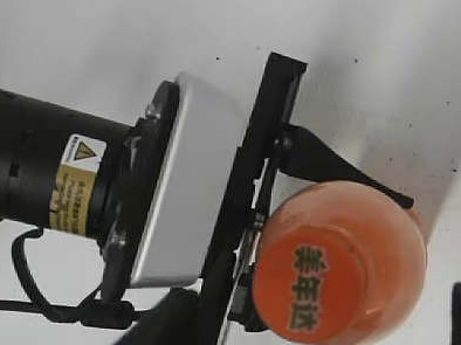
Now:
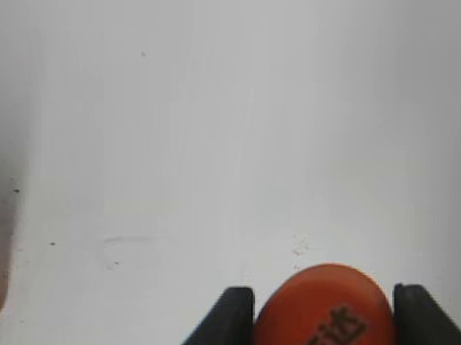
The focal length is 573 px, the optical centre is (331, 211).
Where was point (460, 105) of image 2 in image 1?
out of view
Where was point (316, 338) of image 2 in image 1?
moved
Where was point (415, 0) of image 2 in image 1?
out of view
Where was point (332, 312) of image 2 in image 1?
moved
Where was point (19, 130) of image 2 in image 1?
out of view
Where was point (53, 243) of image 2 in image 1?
out of view
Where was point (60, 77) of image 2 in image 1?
out of view
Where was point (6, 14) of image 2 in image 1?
out of view
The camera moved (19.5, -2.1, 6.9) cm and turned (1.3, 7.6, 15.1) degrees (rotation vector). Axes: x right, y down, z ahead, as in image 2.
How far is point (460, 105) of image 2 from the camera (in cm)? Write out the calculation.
In image 1: out of view, so can't triangulate
Depth ~ 30.4 cm
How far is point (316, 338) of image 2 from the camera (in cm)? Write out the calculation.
In image 1: it moved, so can't triangulate
Depth ~ 10.8 cm
